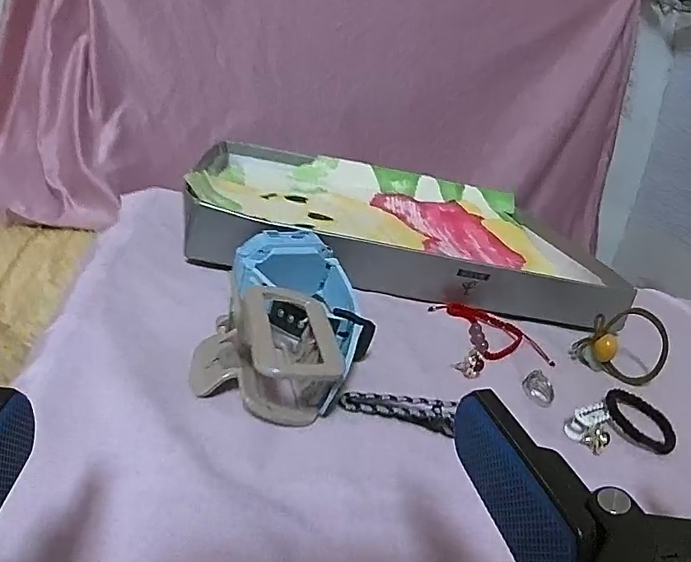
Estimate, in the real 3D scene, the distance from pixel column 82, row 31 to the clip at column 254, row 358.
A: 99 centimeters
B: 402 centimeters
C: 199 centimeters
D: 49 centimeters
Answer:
A
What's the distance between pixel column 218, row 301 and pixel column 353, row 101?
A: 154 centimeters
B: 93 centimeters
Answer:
B
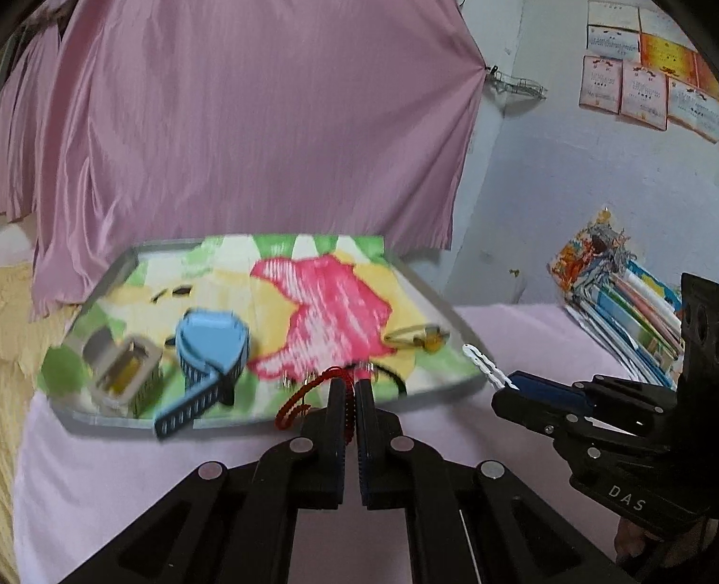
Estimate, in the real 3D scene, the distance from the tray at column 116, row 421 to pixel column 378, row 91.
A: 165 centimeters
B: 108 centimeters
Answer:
B
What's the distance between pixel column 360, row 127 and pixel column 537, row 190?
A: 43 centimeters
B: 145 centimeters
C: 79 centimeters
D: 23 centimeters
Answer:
C
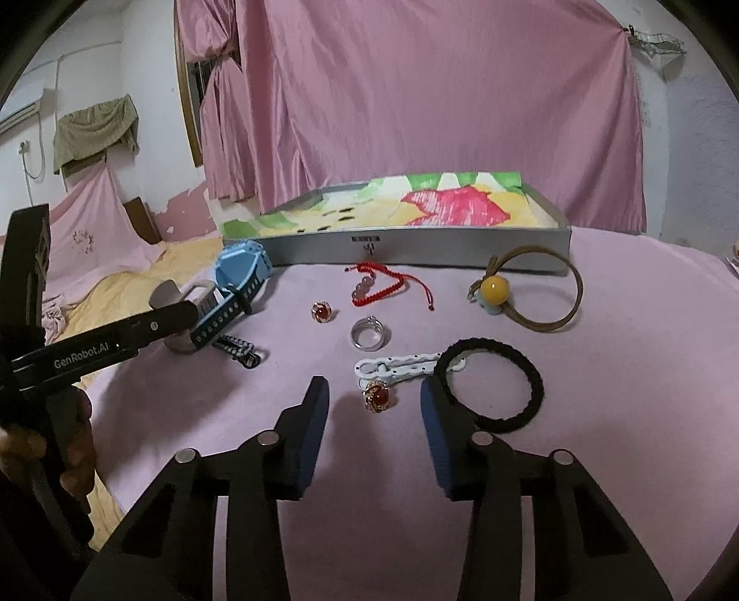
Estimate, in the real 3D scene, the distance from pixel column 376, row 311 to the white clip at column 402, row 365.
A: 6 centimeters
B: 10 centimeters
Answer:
A
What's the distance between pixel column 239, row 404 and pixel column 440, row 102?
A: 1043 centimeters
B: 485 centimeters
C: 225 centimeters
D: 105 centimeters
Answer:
D
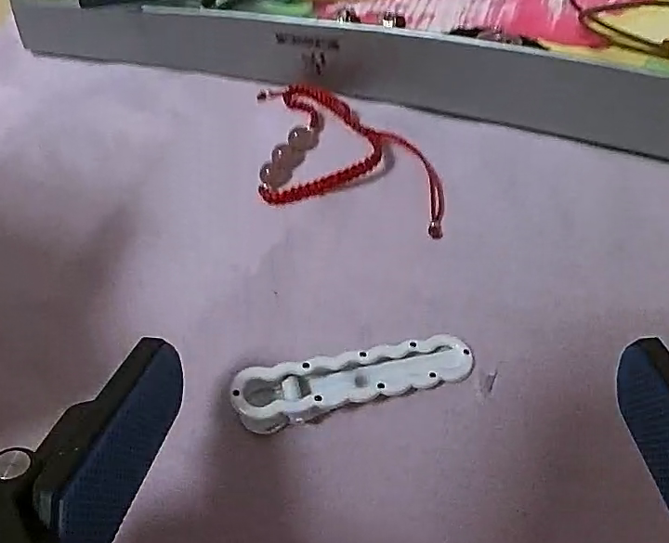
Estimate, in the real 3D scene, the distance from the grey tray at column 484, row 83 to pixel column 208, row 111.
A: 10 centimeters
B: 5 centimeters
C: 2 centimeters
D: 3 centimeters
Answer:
A
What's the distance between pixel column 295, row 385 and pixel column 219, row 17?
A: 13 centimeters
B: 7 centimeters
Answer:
A
